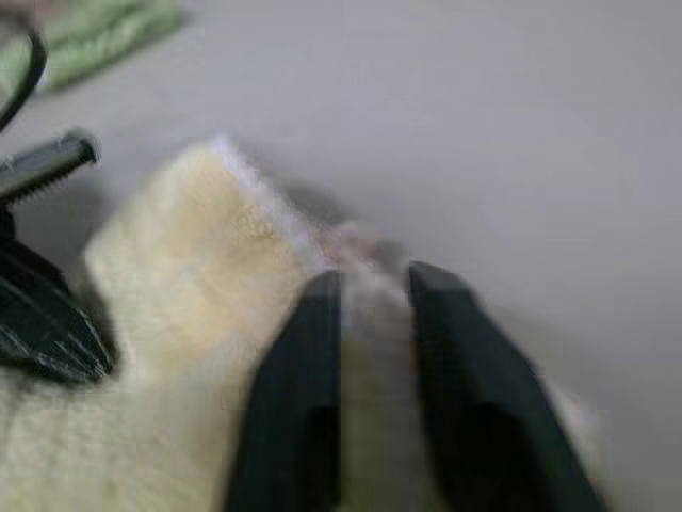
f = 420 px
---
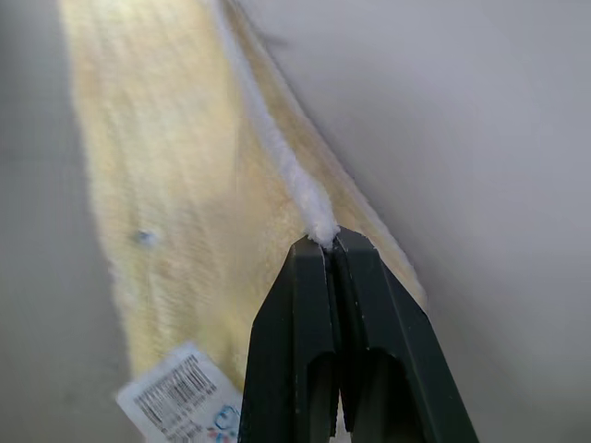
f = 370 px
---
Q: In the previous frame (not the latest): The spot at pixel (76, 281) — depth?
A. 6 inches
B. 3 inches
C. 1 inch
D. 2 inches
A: A
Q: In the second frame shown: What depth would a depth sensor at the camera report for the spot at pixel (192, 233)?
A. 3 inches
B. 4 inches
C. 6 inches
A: C
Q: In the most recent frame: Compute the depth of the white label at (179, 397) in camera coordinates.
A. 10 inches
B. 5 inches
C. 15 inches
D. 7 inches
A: B
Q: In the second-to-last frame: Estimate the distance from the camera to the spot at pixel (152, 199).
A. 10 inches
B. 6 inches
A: B
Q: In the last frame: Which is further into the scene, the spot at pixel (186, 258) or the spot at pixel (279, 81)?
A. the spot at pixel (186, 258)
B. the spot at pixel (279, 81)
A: B
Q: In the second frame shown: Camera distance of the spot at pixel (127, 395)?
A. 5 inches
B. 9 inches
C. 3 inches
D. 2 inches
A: A
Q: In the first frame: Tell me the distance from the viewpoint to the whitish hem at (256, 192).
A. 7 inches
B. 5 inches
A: B
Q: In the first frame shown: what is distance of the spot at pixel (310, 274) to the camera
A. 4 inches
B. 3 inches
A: A
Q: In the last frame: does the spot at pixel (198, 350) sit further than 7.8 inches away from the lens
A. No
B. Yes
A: A
